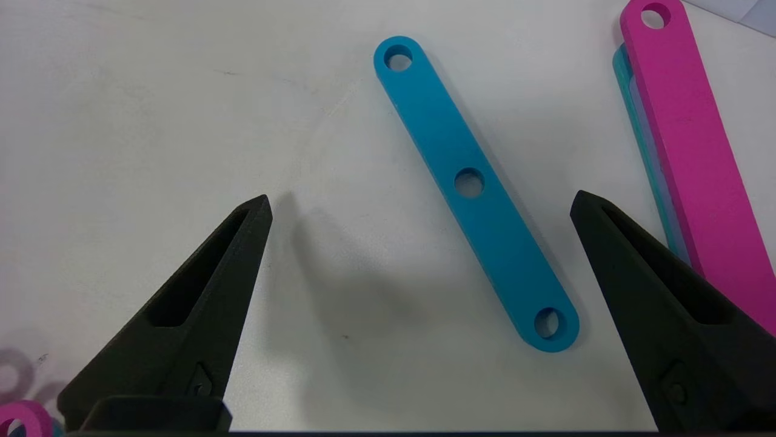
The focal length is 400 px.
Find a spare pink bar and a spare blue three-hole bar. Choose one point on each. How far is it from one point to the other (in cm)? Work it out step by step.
Spare pink bar: at (691, 152), depth ~ 12.1 cm
Spare blue three-hole bar: at (476, 194), depth ~ 13.2 cm
Gap across the image ~ 6.6 cm
Depth gap = 13.2 - 12.1 = 1.1 cm
Total distance = sqrt(gap across the image**2 + depth gap**2) = sqrt(6.6**2 + 1.1**2) = 6.7 cm
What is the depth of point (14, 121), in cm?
14.9
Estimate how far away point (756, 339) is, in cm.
7.2
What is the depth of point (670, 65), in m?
0.126
